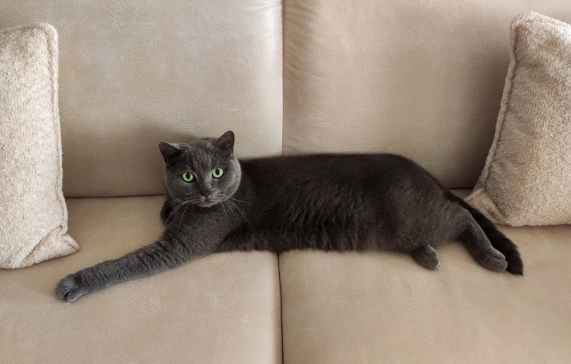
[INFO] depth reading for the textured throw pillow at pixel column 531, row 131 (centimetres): 86
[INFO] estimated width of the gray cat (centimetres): 16
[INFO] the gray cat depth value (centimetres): 94
